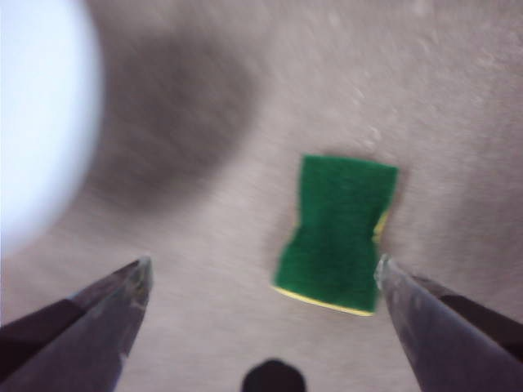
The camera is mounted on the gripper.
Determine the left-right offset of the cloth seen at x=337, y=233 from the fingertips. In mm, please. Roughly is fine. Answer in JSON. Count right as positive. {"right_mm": 47}
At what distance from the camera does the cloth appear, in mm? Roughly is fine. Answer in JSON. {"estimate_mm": 246}
